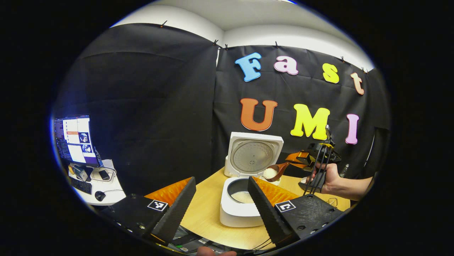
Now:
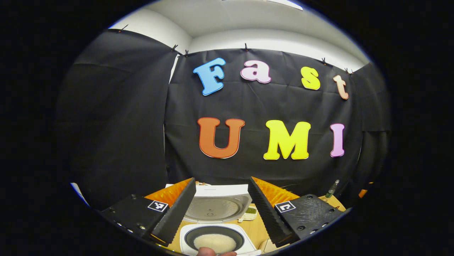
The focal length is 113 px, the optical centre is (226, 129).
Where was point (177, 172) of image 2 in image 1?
[218, 143]
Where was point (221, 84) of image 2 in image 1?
[259, 74]
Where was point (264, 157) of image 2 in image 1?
[291, 133]
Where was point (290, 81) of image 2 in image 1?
[314, 74]
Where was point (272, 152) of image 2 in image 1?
[297, 130]
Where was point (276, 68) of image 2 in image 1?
[302, 63]
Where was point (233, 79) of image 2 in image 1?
[268, 70]
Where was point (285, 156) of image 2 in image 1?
[307, 135]
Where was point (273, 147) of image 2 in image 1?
[298, 125]
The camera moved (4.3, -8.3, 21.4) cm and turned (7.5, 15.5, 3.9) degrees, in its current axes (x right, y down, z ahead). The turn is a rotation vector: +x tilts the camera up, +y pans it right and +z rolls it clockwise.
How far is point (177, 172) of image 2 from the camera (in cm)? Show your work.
In image 1: (218, 143)
Lens distortion: too large to triangulate
Depth by eye ≈ 70.8 cm
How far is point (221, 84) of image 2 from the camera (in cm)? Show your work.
In image 1: (259, 74)
Lens distortion: too large to triangulate
Depth by eye ≈ 72.6 cm
